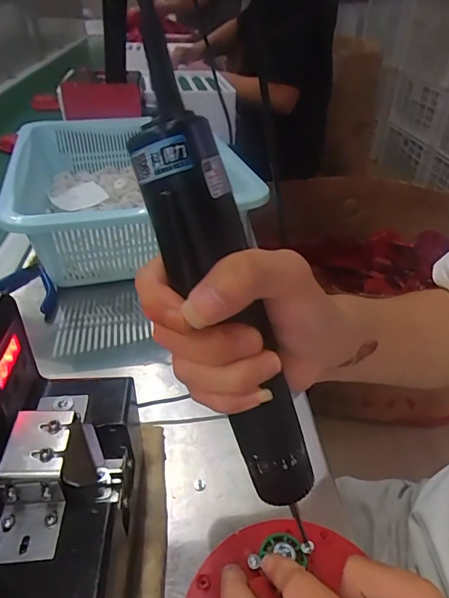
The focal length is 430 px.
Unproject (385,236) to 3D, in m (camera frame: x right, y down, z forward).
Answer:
(0.519, -0.203, 1.383)

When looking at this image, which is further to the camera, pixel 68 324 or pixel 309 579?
pixel 68 324

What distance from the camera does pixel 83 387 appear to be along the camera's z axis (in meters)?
0.26

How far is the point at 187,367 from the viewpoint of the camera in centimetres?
20.1

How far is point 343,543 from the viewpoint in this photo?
0.882 ft

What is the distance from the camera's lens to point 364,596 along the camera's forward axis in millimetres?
212

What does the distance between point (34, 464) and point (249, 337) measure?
0.11 metres

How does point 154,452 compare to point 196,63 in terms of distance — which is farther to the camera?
point 196,63

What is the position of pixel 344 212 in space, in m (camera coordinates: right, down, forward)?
(0.375, -0.272, 1.345)

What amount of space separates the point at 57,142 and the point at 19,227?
34.6cm

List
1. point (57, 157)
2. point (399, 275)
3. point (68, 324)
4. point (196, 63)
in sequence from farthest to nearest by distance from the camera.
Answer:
point (196, 63)
point (399, 275)
point (57, 157)
point (68, 324)

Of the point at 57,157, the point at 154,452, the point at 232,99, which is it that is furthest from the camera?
the point at 232,99

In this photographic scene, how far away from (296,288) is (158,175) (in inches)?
3.05

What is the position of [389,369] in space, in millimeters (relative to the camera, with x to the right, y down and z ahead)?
(116, 50, 303)

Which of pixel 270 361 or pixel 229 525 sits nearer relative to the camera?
pixel 270 361

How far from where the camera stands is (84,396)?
0.829ft

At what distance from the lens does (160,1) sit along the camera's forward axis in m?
1.91

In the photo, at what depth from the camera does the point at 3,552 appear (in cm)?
18.3

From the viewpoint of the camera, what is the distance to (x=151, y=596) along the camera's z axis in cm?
23.7

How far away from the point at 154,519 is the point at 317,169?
1.52 metres

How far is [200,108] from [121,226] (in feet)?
1.74

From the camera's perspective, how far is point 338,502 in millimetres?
424

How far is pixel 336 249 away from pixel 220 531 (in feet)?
3.81
